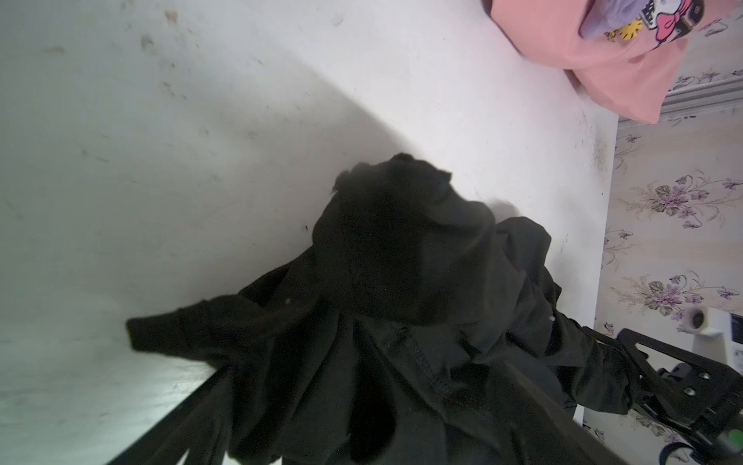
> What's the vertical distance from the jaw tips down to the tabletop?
Approximately 61 mm
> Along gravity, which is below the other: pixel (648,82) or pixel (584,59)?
Pixel (584,59)
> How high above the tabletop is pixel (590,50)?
Approximately 54 mm
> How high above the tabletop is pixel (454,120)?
Approximately 0 mm
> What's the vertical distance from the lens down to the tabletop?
Approximately 132 mm
